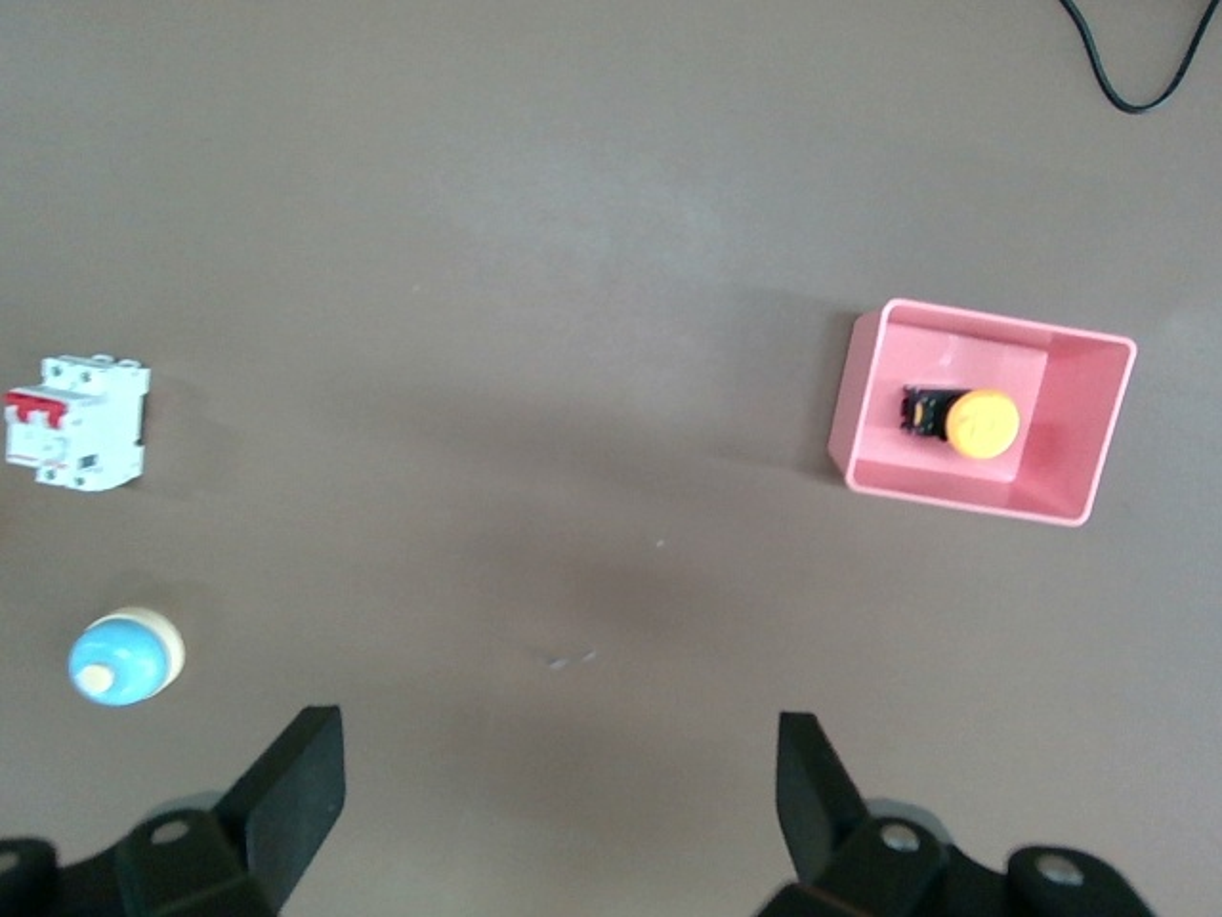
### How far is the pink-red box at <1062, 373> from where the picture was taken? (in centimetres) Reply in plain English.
The estimated depth of the pink-red box at <1062, 373> from the camera is 46.1 cm.

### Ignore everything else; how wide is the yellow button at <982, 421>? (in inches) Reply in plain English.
The real-world width of the yellow button at <982, 421> is close to 1.5 in.

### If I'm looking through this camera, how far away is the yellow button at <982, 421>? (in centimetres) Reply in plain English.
From the viewpoint of this photo, the yellow button at <982, 421> is 40.9 cm away.

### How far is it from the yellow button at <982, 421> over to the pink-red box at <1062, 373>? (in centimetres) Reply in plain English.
distance from the yellow button at <982, 421> to the pink-red box at <1062, 373> is roughly 9.8 cm

